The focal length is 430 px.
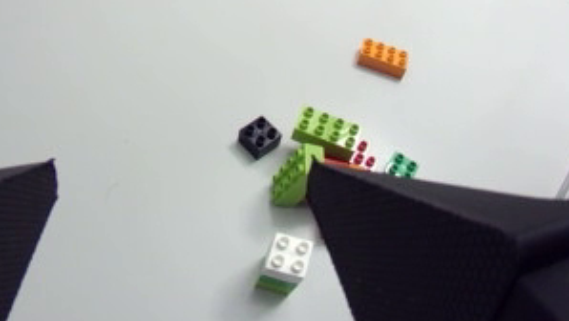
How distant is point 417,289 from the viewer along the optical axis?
0.251ft

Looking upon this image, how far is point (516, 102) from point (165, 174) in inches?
18.86

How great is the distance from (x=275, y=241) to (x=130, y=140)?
193mm

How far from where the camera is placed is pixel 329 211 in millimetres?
107

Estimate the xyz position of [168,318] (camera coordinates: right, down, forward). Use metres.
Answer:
(-0.089, 0.137, 0.344)

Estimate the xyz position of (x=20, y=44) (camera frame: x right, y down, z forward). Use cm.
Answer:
(-33.2, -13.7, 46.0)

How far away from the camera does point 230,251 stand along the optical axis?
38.6cm

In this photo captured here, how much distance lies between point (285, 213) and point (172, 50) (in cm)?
24.2

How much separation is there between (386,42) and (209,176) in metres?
0.314

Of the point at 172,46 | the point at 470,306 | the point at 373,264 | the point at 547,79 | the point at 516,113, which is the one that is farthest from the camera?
the point at 547,79

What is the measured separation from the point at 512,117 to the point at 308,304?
375mm

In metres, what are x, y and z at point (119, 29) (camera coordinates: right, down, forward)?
(-0.208, -0.163, 0.502)

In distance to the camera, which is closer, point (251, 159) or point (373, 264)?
point (373, 264)

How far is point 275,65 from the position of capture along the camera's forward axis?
51.5cm

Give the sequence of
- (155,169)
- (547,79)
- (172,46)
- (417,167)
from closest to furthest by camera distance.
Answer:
(155,169) < (417,167) < (172,46) < (547,79)

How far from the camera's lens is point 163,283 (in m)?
0.358

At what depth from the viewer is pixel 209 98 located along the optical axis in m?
0.471

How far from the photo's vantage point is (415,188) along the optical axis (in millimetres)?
83

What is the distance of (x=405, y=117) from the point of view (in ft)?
1.659

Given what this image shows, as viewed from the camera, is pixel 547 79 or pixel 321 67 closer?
pixel 321 67

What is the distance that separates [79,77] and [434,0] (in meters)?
0.550

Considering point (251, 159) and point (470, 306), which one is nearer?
point (470, 306)

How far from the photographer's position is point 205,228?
1.290 ft
